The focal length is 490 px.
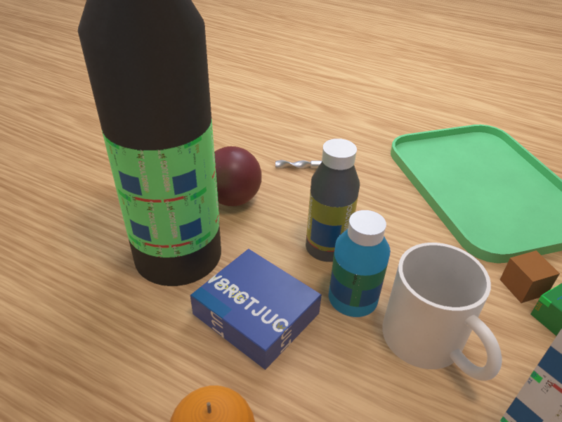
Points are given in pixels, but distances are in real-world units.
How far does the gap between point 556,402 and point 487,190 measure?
1.077 ft

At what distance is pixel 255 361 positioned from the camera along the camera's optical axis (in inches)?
16.04

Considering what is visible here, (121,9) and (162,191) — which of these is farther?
(162,191)

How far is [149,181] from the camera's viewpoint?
38.6 cm

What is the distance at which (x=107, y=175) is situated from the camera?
59.7cm

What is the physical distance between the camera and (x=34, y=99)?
2.404 ft

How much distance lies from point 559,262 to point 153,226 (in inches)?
16.09

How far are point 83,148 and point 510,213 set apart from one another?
53.3 centimetres

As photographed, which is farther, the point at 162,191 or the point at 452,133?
the point at 452,133

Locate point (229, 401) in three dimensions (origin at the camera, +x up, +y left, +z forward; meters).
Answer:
(-0.127, 0.035, 0.328)

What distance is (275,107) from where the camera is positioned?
73.4 cm

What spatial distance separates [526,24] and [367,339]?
896mm

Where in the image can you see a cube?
(529,276)

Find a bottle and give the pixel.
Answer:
[360,265]

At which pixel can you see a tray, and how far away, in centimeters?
(485, 190), 59.1 centimeters

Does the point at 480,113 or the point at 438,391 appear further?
the point at 480,113

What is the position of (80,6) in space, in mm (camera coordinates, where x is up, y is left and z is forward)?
(431, 424, 1036)

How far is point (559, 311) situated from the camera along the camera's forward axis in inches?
16.75

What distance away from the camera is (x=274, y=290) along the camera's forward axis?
43.2 centimetres

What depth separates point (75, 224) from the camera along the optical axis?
0.530 m
